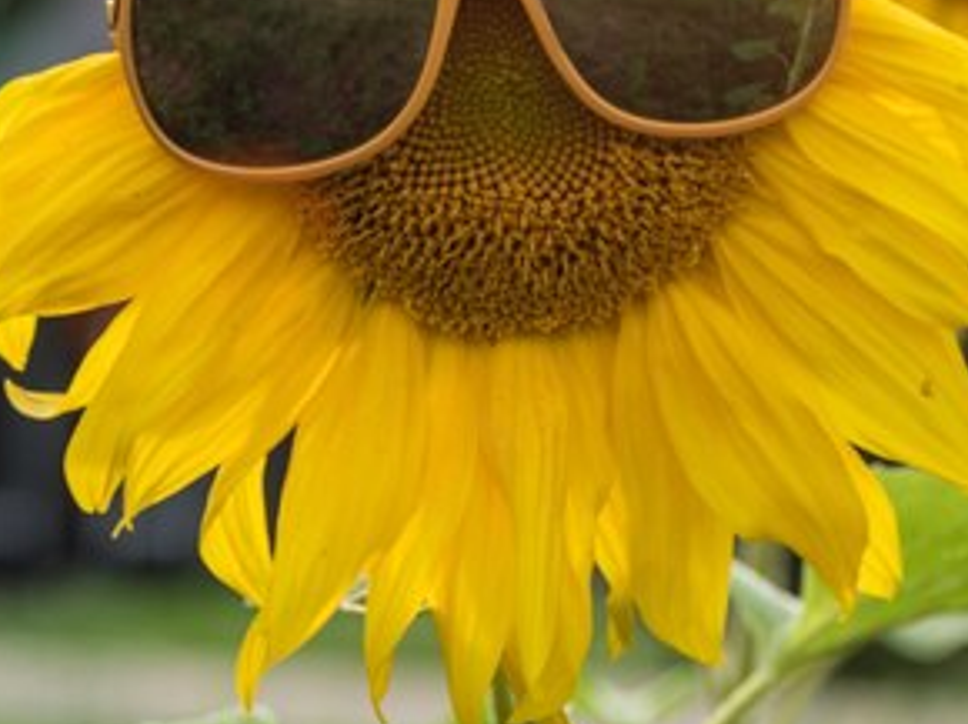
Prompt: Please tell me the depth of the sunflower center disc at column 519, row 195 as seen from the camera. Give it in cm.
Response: 77.1

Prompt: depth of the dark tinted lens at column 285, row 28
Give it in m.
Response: 0.776

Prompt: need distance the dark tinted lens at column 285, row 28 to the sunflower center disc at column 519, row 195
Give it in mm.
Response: 56

